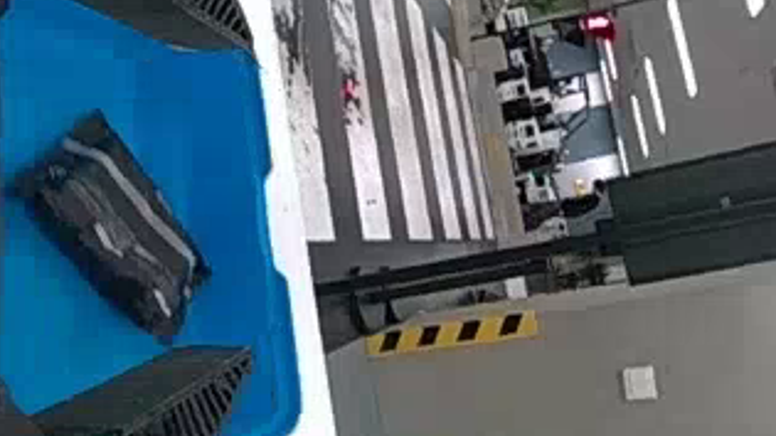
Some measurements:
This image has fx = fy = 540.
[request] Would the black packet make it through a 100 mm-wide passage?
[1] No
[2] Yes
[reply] 2
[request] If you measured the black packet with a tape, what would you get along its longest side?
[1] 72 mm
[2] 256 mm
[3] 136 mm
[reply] 3
